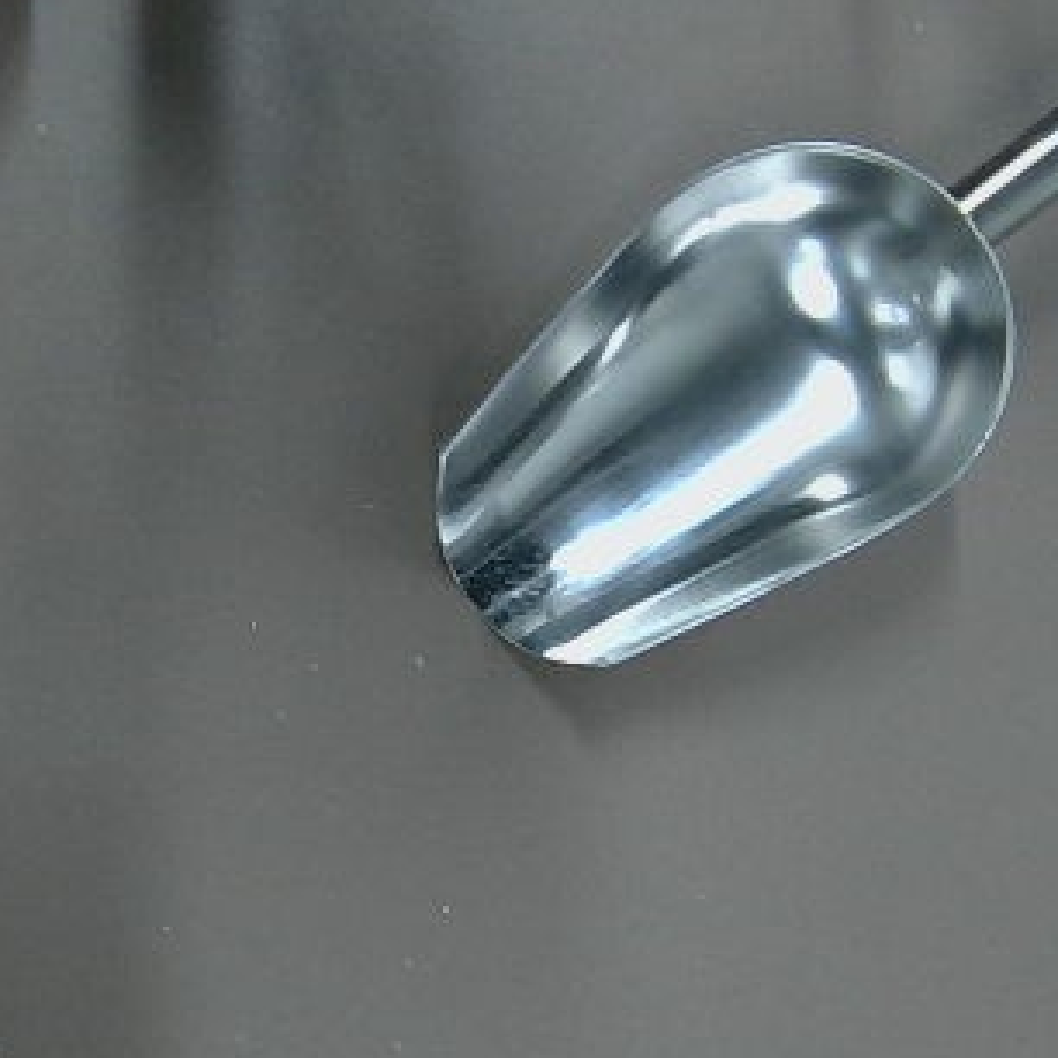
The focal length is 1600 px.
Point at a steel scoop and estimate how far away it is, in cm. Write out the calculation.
Location: (724, 399)
Edges: (794, 143), (961, 477)
Size in pixels = sqrt((961 - 794)**2 + (477 - 143)**2) = 373 px
Actual size ~ 9.2 cm
Depth = focal length * actual size / size in pixels = 1600 * 9.2 / 373 = 39.5 cm
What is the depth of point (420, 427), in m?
0.421
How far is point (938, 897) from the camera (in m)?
0.407
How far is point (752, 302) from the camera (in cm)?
39.5
